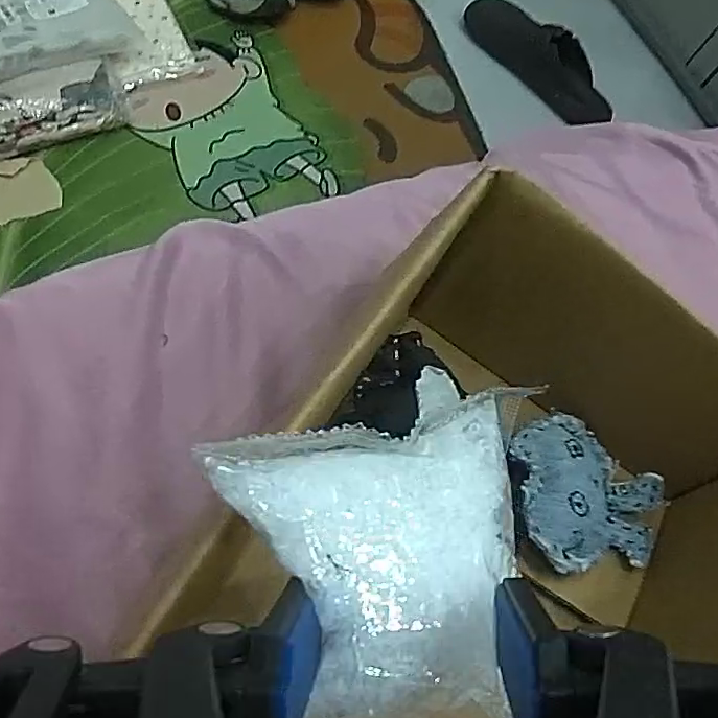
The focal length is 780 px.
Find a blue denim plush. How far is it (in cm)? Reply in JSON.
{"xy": [575, 496], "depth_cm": 27.3}
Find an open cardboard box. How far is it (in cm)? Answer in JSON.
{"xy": [639, 330], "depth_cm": 25.1}
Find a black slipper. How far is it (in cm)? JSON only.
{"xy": [533, 53], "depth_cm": 103.7}
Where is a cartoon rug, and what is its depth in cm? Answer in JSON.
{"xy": [210, 120], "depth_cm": 83.9}
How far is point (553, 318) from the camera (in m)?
0.266
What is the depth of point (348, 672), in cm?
13.2
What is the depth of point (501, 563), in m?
0.145
